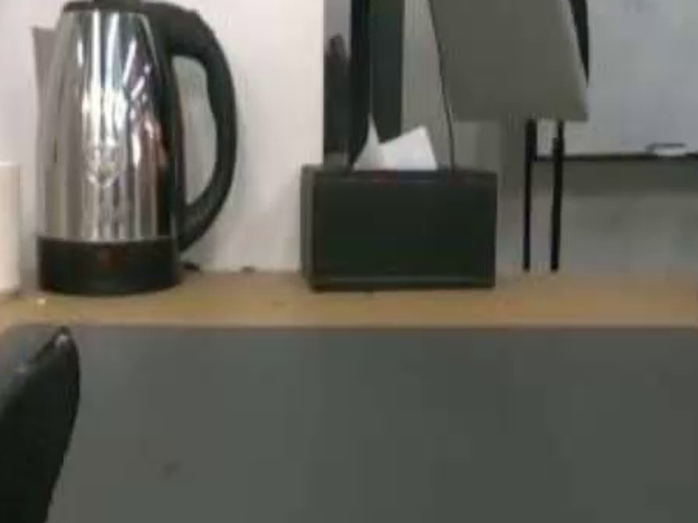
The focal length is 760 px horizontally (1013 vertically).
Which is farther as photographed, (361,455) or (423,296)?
(423,296)

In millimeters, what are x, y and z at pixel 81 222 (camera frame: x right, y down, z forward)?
(-258, -28, 715)

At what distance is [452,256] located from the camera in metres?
0.791

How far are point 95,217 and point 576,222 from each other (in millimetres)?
2632

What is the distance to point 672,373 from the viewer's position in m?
0.519

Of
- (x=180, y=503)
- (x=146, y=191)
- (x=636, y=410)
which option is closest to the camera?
(x=180, y=503)

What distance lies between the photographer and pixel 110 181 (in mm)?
719

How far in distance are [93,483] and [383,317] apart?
0.368 m

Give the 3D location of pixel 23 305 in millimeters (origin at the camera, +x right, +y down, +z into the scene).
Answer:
(-295, 30, 672)

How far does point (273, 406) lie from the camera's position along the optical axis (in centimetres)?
42.5

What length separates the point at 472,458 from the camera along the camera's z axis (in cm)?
36.7

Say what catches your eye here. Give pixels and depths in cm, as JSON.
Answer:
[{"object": "bare mat", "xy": [417, 464], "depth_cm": 35.5}]

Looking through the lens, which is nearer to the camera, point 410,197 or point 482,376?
point 482,376

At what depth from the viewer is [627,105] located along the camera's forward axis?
9.192 feet

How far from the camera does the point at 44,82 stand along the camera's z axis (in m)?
0.740

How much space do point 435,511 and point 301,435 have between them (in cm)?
9.6

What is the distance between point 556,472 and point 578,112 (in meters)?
1.603

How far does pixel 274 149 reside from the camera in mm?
869
